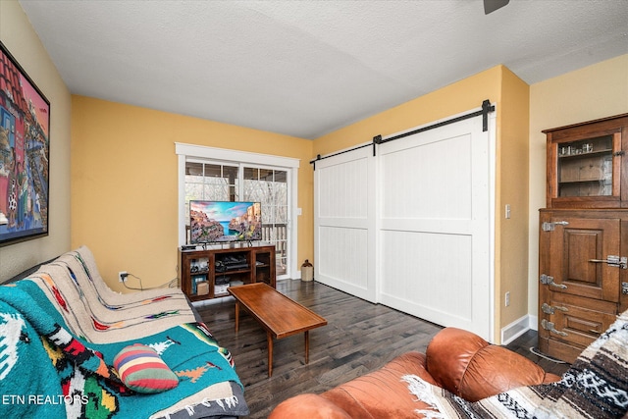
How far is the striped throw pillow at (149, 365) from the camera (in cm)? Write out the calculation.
Edge pixels: (124, 347), (162, 392)
Physical span ≈ 24.2 cm
Apparent span = √((162 − 124)² + (392 − 347)²) = 59 px
Focal length ≈ 250 px
Depth = focal length × physical span / apparent span = 250 × 24.2 / 59 = 102.5 cm
